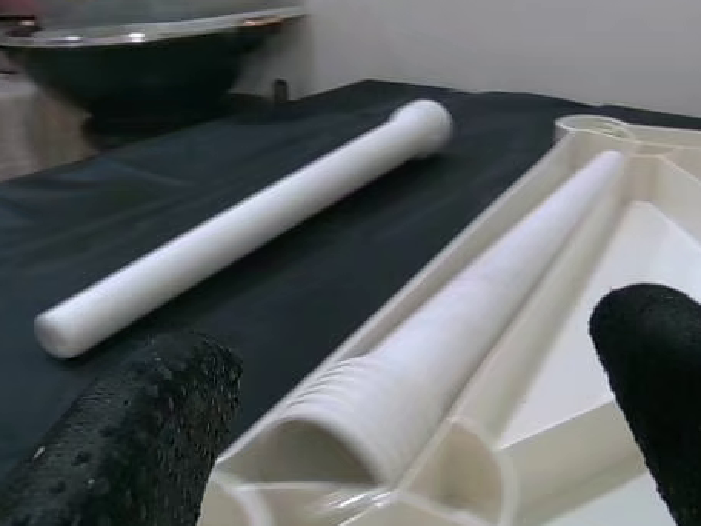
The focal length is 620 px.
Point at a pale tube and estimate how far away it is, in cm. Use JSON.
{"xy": [417, 131], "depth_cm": 56.2}
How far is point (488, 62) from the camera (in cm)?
83.7
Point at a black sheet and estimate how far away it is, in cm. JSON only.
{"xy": [3, 249], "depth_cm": 44.5}
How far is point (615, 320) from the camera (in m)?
0.10
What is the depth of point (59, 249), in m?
0.44
